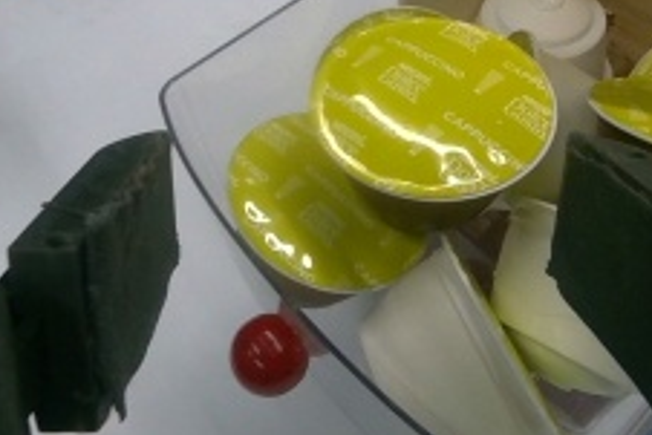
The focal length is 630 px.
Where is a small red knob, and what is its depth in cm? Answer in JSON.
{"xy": [269, 355], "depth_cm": 13.1}
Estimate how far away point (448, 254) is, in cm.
13.3
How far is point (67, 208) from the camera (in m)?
0.074
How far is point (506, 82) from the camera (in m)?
0.137
